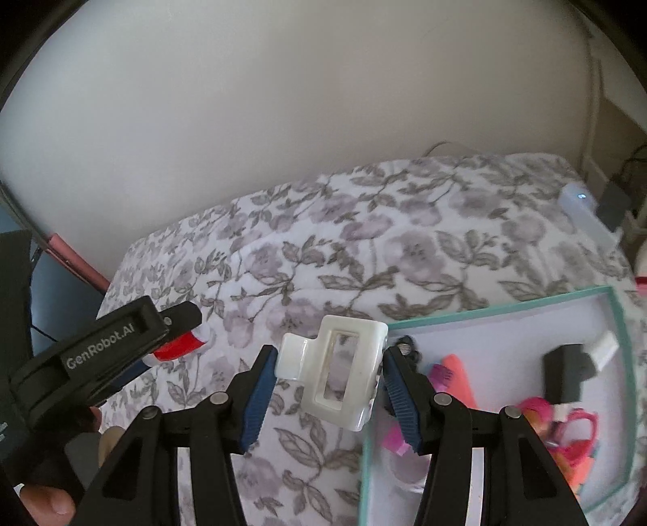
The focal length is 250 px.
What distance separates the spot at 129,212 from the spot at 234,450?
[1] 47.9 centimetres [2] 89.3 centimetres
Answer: 2
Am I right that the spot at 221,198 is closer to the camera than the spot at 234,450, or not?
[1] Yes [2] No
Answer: 2
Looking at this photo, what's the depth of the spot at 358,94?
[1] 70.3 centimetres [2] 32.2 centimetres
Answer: 2
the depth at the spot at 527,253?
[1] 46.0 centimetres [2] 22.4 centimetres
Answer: 2
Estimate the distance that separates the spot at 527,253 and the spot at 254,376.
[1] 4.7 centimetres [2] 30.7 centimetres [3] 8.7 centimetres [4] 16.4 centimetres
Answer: 2
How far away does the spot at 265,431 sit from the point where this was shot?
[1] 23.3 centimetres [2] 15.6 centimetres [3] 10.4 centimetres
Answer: 1
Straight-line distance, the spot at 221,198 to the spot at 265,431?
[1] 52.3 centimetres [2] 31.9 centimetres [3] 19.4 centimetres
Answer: 1
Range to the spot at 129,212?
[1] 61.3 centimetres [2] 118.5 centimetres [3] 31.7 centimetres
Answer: 1
